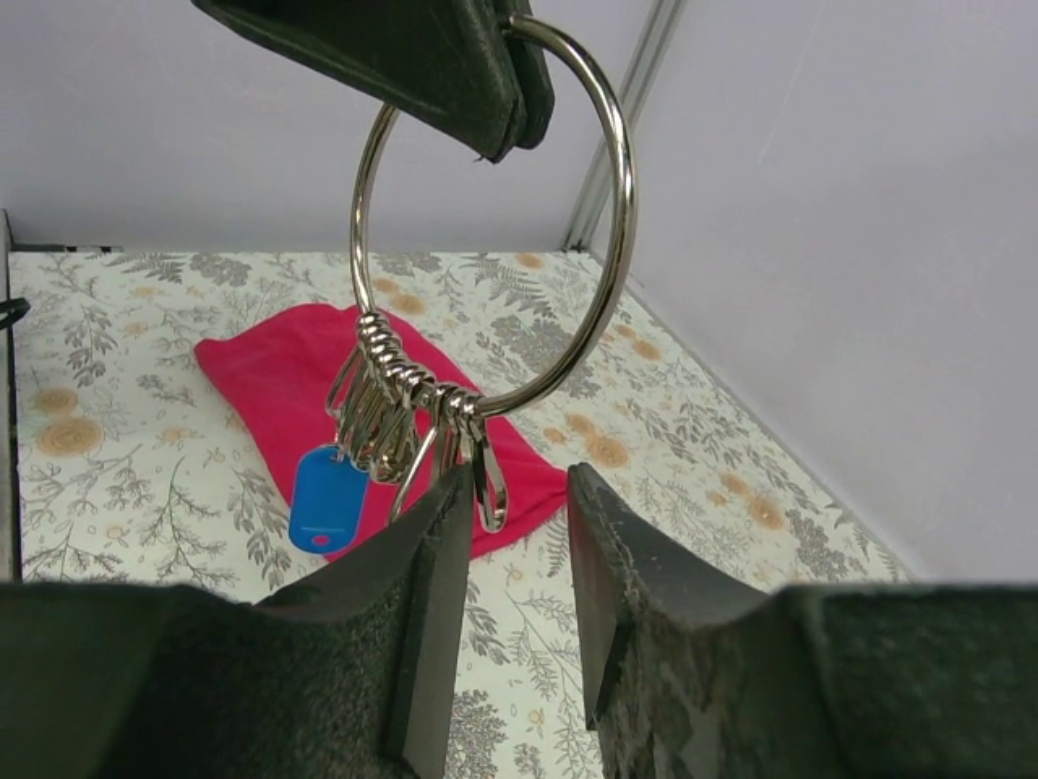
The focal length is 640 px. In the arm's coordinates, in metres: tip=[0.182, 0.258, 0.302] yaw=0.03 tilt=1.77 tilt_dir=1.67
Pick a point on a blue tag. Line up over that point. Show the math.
Blue tag: at (330, 486)
Where the gripper would land: below the picture
Gap right in the picture ~ -0.047 m
Gap up in the picture ~ 0.032 m
Picture right, in the arm's axes = (cos(yaw), sin(yaw)) = (cos(0.03), sin(0.03)) = (1.000, 0.030)
Picture up, in the arm's axes = (-sin(yaw), cos(yaw)) = (-0.030, 1.000)
Move = gap right * picture right + gap up * picture up = -0.047 * (1.000, 0.030) + 0.032 * (-0.030, 1.000) = (-0.048, 0.031) m
Goal = tip + move = (0.182, 0.258) + (-0.048, 0.031) = (0.134, 0.289) m
Distance to move = sqrt((-0.048)**2 + 0.031**2) = 0.057 m
Lined up before the move (within 0.02 m)? 0.057 >= 0.02, so no
